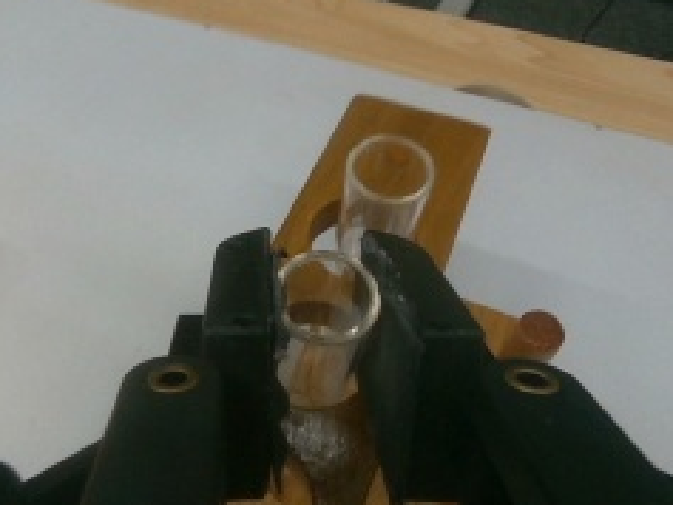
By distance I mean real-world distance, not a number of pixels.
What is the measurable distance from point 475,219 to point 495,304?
0.040 meters

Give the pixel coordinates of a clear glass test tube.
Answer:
(316, 339)

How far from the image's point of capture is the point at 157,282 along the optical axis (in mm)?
221

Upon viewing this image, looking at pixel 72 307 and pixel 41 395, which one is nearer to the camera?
pixel 41 395

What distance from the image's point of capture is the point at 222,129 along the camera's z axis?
0.276 metres

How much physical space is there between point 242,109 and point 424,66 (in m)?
0.115

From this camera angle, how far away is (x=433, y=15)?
380mm

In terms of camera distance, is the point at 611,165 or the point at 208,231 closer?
the point at 208,231

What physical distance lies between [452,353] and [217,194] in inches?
7.49

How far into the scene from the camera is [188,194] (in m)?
0.250

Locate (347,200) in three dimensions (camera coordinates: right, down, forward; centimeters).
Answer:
(0.1, -0.8, 9.2)

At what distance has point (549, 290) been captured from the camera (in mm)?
232

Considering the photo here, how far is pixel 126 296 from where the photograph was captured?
0.217 m

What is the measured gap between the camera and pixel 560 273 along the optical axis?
0.238 meters

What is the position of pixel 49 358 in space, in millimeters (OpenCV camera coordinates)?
(-97, 36, 199)

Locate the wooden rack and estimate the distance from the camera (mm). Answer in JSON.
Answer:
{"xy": [447, 148], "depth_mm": 149}

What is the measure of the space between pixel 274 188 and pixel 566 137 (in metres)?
0.132

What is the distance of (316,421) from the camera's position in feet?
0.328

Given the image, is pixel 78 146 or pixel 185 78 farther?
pixel 185 78
